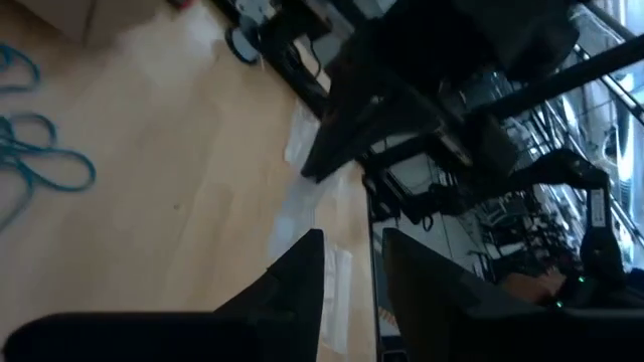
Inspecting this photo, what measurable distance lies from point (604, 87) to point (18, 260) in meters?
5.284

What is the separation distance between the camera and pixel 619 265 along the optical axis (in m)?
0.488

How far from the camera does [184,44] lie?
41.0 centimetres

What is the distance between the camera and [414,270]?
0.251 feet

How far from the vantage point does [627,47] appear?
542 mm

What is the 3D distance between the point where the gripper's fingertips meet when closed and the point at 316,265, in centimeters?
3.1

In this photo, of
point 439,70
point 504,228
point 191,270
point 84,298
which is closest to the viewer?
point 439,70

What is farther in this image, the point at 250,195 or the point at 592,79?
the point at 592,79

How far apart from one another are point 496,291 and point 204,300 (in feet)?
0.954

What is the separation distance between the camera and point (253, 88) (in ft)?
1.653

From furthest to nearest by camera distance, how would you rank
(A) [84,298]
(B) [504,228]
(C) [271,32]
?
(B) [504,228], (C) [271,32], (A) [84,298]

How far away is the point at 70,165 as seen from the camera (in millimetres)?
249

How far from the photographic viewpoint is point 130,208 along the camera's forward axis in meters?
0.275

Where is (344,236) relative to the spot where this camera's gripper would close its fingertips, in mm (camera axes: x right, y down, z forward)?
(25, 73, 461)

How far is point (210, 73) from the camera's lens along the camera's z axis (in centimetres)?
43.2

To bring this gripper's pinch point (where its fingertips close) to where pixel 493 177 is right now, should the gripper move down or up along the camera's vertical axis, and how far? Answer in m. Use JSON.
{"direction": "up", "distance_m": 0.023}

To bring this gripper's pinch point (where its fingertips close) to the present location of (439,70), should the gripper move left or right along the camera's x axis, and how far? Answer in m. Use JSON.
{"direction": "right", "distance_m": 0.056}

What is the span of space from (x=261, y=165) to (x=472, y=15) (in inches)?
13.59

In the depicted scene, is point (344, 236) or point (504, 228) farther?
point (504, 228)

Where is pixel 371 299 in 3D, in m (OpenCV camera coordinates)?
(0.083, 0.201, 0.567)

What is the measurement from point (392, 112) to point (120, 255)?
9.14 inches

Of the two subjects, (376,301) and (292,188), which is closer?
(292,188)

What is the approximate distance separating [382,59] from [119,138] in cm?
24.4

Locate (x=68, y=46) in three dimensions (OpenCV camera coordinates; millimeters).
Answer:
(-224, -121, 283)

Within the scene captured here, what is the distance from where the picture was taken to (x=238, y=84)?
0.477 m

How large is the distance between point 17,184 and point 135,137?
102mm

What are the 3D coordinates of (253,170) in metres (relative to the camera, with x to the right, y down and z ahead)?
(-0.094, -0.018, 0.431)
